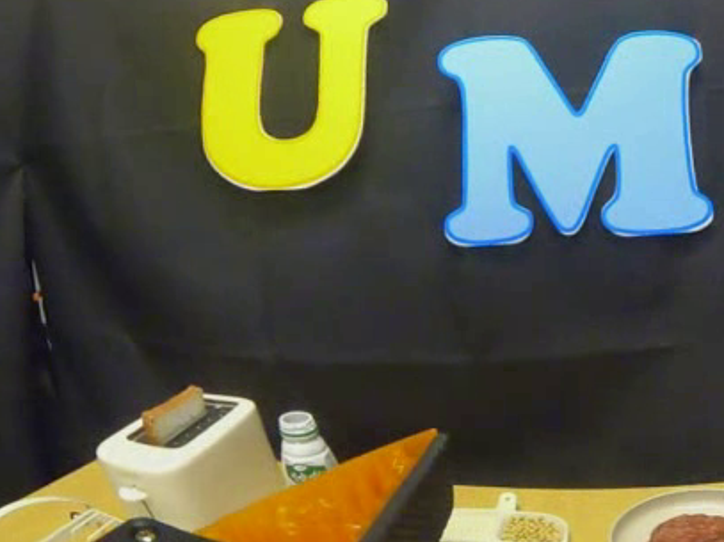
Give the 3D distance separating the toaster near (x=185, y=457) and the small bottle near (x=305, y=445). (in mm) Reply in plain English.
Measured in 3D, the distance from the toaster near (x=185, y=457) to the small bottle near (x=305, y=445) is 128 mm.
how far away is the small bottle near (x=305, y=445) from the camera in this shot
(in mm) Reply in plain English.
The camera is separated from the small bottle near (x=305, y=445) by 561 mm.
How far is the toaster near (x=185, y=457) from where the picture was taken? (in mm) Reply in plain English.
The camera sees the toaster near (x=185, y=457) at a depth of 547 mm.
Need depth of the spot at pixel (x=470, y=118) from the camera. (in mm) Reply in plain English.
The spot at pixel (x=470, y=118) lies at roughly 716 mm from the camera.
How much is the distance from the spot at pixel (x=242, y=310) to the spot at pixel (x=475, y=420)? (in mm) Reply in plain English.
A string stretched from the spot at pixel (x=242, y=310) to the spot at pixel (x=475, y=420) would measure 385 mm.
